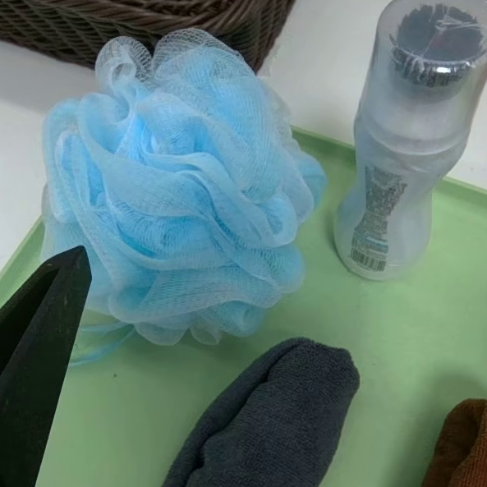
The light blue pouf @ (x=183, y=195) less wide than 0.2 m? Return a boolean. True
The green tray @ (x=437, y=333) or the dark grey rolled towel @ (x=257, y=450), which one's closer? dark grey rolled towel
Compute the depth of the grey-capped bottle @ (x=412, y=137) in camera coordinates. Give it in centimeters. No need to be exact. 18
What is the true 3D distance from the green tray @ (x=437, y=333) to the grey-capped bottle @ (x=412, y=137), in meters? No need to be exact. 0.14
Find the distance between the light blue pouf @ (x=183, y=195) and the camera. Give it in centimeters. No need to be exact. 21
